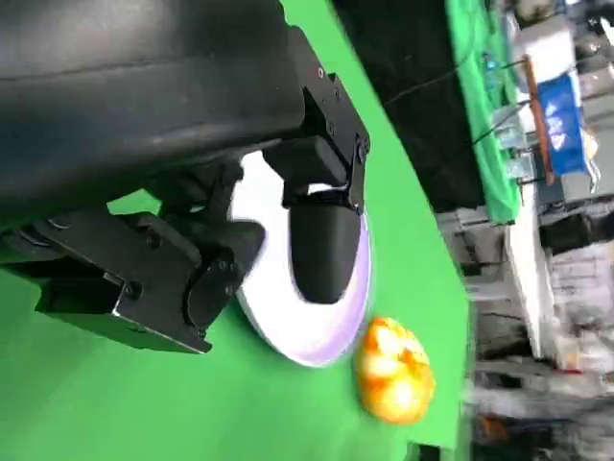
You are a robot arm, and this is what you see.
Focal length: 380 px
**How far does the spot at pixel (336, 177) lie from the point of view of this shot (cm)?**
13.1 cm.

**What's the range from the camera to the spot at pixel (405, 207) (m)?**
0.572 m.

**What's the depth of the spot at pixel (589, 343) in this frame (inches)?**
107.0 in.

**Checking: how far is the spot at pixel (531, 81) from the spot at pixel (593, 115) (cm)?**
44.7 cm.

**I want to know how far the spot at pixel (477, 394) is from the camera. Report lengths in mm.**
2804 mm.

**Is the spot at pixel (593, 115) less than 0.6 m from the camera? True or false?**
False.

